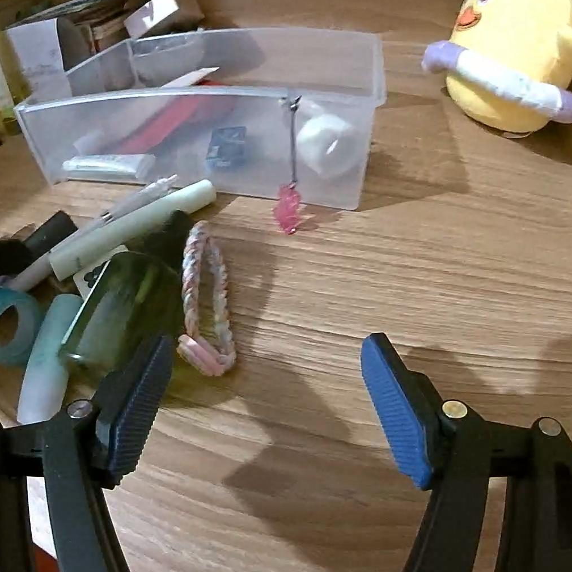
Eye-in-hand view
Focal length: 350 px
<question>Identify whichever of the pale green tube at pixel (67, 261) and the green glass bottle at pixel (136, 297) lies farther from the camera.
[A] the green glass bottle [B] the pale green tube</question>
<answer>B</answer>
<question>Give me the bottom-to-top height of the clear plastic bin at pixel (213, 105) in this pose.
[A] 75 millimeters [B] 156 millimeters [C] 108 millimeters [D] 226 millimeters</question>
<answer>A</answer>
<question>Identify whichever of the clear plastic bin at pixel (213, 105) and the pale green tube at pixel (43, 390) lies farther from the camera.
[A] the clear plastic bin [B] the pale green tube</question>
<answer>A</answer>
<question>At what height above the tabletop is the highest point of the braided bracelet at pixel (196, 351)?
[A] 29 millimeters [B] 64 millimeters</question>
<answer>A</answer>
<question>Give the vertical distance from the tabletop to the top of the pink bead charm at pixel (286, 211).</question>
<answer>20 millimeters</answer>
